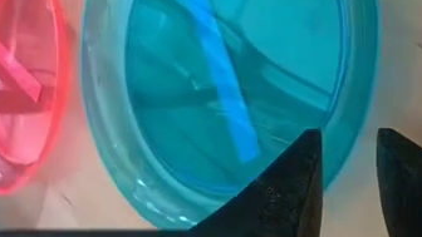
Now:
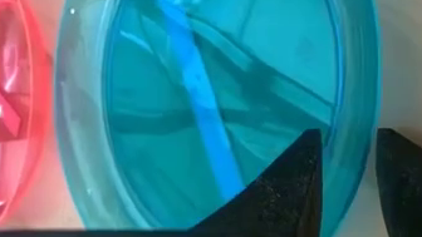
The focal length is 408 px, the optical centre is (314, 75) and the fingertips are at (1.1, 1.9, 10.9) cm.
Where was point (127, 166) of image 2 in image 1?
[149, 128]
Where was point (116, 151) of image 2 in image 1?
[138, 113]
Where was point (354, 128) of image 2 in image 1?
[353, 90]
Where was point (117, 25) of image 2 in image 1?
out of view
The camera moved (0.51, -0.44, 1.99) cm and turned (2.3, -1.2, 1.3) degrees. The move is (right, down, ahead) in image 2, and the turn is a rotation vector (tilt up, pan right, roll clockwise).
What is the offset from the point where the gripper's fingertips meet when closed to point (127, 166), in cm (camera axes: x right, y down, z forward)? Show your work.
Match in image 1: (149, 128)
Lens distortion: small
Corrected for the turn = (149, 128) rotated by (-2.3, 1.2, -1.3) degrees = (159, 148)
Disparity in x = 159 - 127 = 32 px
Pixels from centre = 159 - 314 = -155 px
Depth = (focal length × move right - pixels from centre × move ahead) / disparity = (408 × 0.51 - (-155) × 1.99) / 32 = (208.08 - (-308.45)) / 32 = 516.53 / 32 = 16.1 cm
Right of the camera = (x - centre x) × depth / focal length = (127 - 314) × 16.1 / 408 = -7.4 cm
Down from the camera = (y - centre y) × depth / focal length = (166 - 75) × 16.1 / 408 = 3.6 cm
From the fingertips = (right, down, depth) - fingertips = (-7.4, 3.6, 16.1) - (1.1, 1.9, 10.9) = (-8.5, 1.7, 5.2) cm
Would closing now pinch that exact spot? no
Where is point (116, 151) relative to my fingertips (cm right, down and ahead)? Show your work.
Match in image 1: (138, 113)
Lens distortion: small
Corrected for the turn = (138, 113) rotated by (-2.3, 1.2, -1.3) degrees = (148, 133)
Disparity in x = 148 - 116 = 32 px
Pixels from centre = 148 - 314 = -166 px
Depth = (focal length × move right - pixels from centre × move ahead) / disparity = (408 × 0.51 - (-166) × 1.99) / 32 = (208.08 - (-330.34)) / 32 = 538.42 / 32 = 16.8 cm
Right of the camera = (x - centre x) × depth / focal length = (116 - 314) × 16.8 / 408 = -8.2 cm
Down from the camera = (y - centre y) × depth / focal length = (151 - 75) × 16.8 / 408 = 3.1 cm
From the fingertips = (right, down, depth) - fingertips = (-8.2, 3.1, 16.8) - (1.1, 1.9, 10.9) = (-9.3, 1.2, 5.9) cm
Would closing now pinch that exact spot? no
